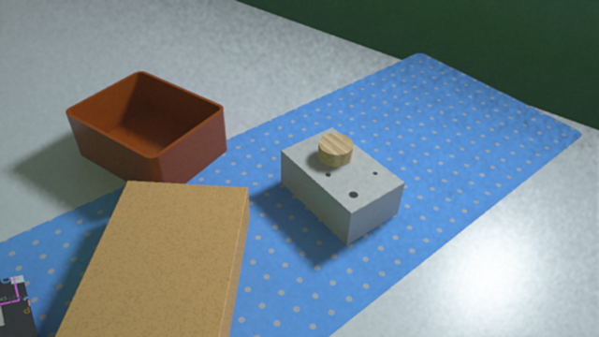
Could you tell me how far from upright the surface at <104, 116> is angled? 0°
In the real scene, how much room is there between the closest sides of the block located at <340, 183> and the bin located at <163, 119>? 3.1 inches
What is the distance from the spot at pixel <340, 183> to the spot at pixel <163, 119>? 10.0 inches
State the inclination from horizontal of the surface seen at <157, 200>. 0°
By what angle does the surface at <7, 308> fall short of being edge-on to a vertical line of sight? 70°
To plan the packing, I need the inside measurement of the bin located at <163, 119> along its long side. 5.0 inches
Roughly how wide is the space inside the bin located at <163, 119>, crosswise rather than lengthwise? 3.9 inches
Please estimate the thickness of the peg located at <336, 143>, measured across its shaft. 1.3 inches
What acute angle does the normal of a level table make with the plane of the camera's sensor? 42°
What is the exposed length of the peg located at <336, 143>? 0.6 inches
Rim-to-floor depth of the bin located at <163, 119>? 2.1 inches
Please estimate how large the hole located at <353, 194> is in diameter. 0.3 inches
